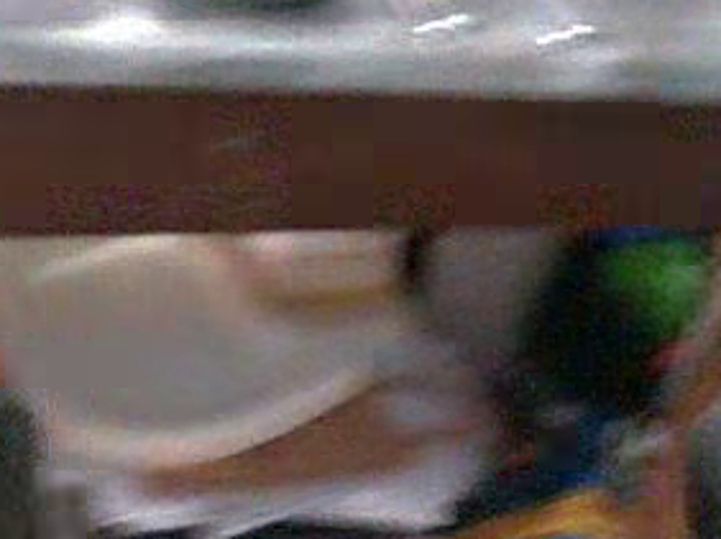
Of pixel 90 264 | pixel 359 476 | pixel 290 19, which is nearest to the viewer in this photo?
pixel 290 19

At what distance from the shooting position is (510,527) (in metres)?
0.98

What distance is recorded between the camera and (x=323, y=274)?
40.77 inches

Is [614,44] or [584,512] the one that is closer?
[614,44]

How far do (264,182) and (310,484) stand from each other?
0.46 metres

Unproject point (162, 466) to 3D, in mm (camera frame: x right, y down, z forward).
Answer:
(-163, 162, 840)

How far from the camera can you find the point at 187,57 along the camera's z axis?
385 mm

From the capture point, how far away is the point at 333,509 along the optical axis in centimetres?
86.0

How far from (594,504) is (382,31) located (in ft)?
2.17

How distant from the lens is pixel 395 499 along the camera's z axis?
878 mm

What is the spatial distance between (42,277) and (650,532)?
0.60 m

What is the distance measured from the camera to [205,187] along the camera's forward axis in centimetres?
44.4

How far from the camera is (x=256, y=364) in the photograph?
93.0cm

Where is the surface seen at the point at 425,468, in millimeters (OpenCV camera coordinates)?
(57, 174, 901)

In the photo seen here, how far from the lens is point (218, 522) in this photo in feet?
2.72

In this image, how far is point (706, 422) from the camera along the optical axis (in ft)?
0.33

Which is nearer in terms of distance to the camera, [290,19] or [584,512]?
[290,19]

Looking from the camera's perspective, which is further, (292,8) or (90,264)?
(90,264)

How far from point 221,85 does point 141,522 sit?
0.51 meters

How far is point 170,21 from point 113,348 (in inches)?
22.39

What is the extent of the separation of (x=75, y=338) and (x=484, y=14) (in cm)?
58.3

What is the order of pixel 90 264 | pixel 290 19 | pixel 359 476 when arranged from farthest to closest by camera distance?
pixel 90 264 > pixel 359 476 > pixel 290 19

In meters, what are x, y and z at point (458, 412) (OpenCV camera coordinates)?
(0.092, 0.135, 0.976)
